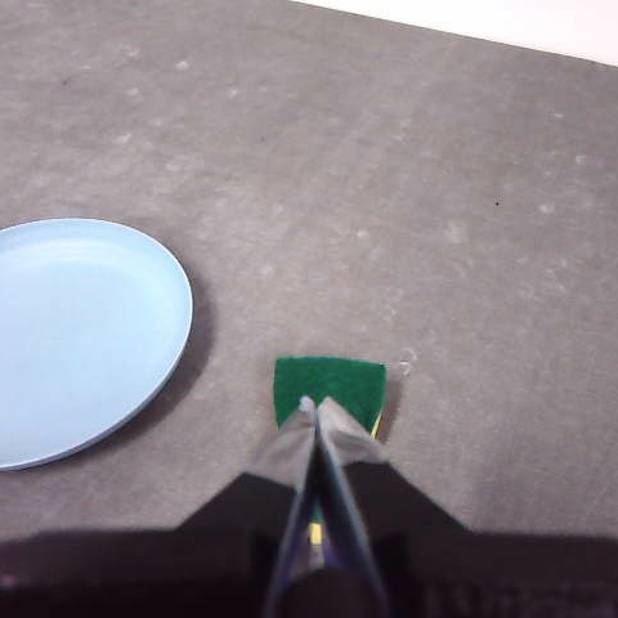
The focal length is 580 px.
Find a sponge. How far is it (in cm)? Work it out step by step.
Position in the image: (354, 383)
Opposite edges: (273, 388), (384, 397)
Span in pixels = sqrt((384 - 273)^2 + (397 - 388)^2) = 111 px
Real span ≈ 6.7 cm
Depth = focal length * real span / span in pixels = 580 * 6.7 / 111 = 35.0 cm
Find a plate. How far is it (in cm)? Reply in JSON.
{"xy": [43, 331], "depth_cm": 40.1}
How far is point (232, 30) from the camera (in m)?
0.70
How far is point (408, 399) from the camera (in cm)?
37.6
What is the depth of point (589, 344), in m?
0.41
